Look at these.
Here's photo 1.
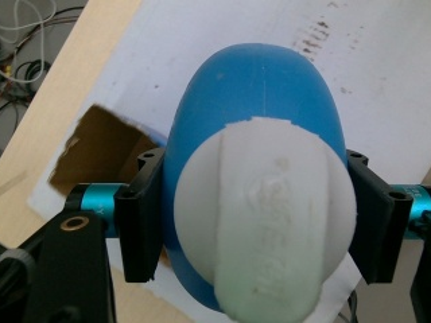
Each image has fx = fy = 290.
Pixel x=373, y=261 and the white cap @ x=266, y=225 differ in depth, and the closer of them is the white cap @ x=266, y=225.
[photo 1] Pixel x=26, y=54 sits 120.8 centimeters from the camera.
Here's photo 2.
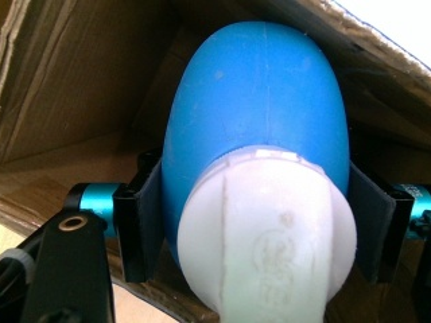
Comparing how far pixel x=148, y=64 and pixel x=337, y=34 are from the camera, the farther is pixel x=148, y=64.
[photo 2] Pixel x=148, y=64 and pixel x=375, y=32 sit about 16.3 centimeters from each other.
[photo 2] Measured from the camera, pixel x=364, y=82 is 8.3 centimeters away.
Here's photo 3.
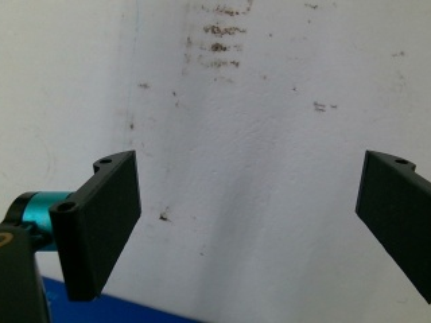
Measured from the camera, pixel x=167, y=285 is 25.1 centimeters away.
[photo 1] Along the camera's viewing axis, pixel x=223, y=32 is 44.4 centimeters out.
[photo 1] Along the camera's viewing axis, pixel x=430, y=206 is 8.0 centimeters out.
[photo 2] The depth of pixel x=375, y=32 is 6.9 centimeters.
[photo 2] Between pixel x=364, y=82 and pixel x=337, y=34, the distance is 1.7 centimeters.
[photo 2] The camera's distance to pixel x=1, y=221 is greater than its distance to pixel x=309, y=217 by 3.3 centimeters.
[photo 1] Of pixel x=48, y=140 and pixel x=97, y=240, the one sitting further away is pixel x=48, y=140.
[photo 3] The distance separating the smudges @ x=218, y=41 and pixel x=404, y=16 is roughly 11.9 centimeters.
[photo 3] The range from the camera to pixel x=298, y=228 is 22.2 centimeters.
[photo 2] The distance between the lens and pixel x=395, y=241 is 7.6 centimeters.
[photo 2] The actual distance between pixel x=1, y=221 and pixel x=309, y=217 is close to 8.7 centimeters.
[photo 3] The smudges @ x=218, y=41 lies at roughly 20.0 centimeters from the camera.
